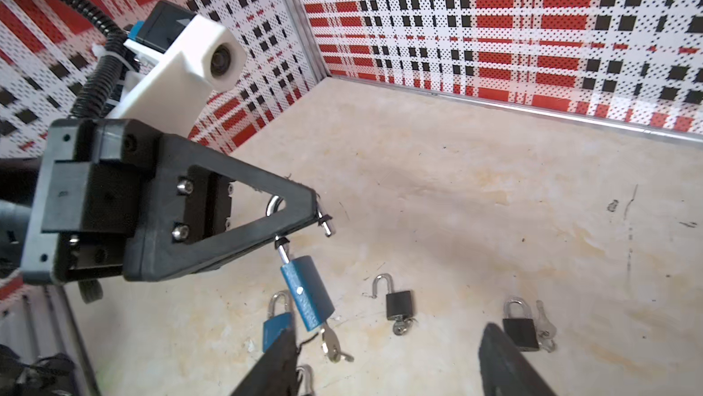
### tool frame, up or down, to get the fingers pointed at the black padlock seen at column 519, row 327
down

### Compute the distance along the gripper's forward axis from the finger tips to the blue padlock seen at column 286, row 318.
209 mm

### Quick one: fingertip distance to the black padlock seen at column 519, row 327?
287 mm

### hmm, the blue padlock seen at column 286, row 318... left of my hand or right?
left

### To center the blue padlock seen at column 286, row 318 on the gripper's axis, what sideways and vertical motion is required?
125 mm left and 242 mm down

